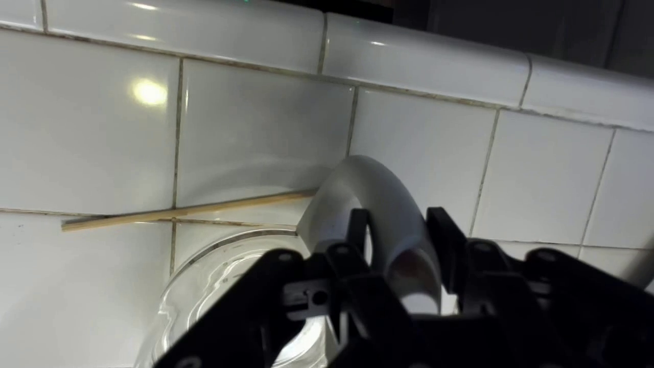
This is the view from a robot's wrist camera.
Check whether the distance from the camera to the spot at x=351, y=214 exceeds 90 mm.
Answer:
yes
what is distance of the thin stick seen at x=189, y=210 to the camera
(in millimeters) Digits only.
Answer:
248
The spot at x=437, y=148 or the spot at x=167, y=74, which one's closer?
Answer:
spot at x=167, y=74
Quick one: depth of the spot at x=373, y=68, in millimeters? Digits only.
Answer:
252
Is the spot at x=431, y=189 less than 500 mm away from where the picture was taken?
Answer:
yes
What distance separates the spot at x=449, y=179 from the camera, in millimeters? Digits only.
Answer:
285
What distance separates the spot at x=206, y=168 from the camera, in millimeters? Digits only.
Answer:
245
